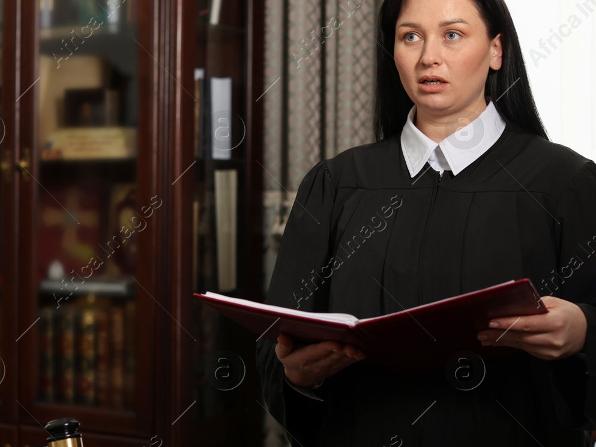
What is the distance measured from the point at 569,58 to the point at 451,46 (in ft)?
2.91

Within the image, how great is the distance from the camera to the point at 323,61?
254 centimetres

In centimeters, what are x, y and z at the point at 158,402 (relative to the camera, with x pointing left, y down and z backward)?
(37, 48, -233)

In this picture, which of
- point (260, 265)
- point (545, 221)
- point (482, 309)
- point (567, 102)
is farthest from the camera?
point (260, 265)

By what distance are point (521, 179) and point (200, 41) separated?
4.20ft

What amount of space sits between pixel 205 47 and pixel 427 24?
1119 millimetres

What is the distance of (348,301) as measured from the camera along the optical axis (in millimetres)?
1372

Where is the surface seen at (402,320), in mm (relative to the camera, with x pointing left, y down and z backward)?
(-124, 114, -1024)

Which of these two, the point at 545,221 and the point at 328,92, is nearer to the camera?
the point at 545,221

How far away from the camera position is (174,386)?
231cm

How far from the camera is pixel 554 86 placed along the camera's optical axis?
2195mm

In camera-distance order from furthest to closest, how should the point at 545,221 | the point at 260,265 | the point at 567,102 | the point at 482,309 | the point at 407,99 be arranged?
1. the point at 260,265
2. the point at 567,102
3. the point at 407,99
4. the point at 545,221
5. the point at 482,309

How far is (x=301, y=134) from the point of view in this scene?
8.27 feet

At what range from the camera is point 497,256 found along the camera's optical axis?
130 centimetres

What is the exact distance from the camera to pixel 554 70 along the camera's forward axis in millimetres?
2190

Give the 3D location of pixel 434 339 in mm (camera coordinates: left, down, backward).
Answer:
(-176, 149, -1112)

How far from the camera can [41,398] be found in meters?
2.53

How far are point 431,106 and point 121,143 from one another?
4.10ft

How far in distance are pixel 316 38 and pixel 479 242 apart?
1.35 meters

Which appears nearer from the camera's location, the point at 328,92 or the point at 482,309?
the point at 482,309

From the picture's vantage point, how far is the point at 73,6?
251 centimetres

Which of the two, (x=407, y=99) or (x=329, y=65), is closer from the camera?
(x=407, y=99)

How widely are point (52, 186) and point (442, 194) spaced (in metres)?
1.48
